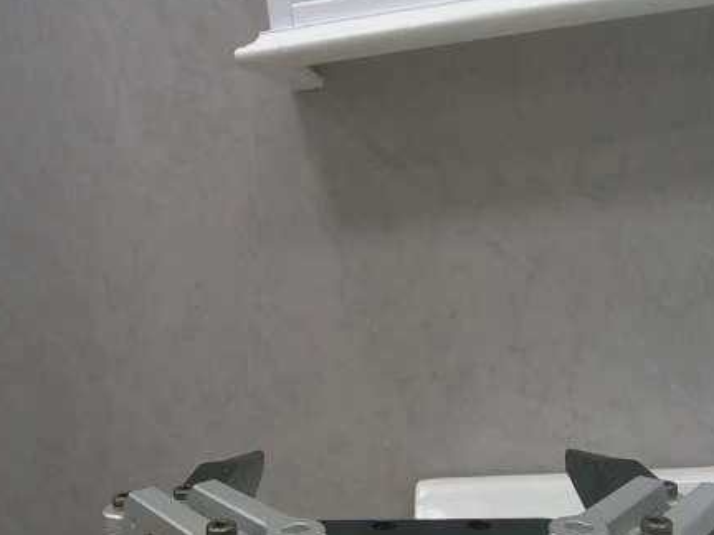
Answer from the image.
I need to know which of the spot at pixel 14,345 and the spot at pixel 526,192 is farther from the camera.
A: the spot at pixel 14,345
B: the spot at pixel 526,192
A
How far from the camera would you say the spot at pixel 52,420 is?
A: 672 millimetres
B: 398 millimetres
C: 1135 millimetres
A
Compare the depth of the spot at pixel 281,75 and the spot at pixel 113,425; which is closer to the camera?
A: the spot at pixel 113,425
B: the spot at pixel 281,75
B
In this picture, how far from the camera is the spot at pixel 209,357?
A: 626 millimetres
B: 1063 millimetres
A
